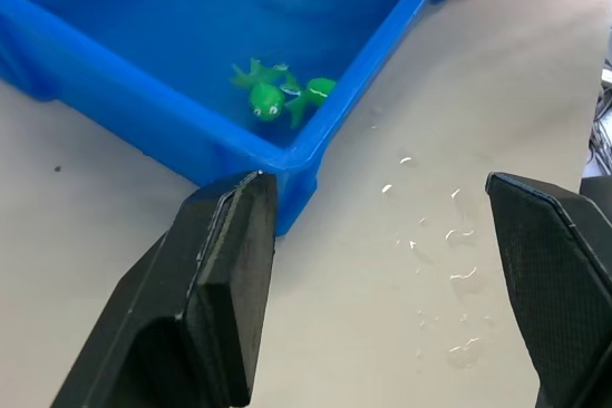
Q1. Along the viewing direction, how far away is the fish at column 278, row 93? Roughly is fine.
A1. 20 centimetres

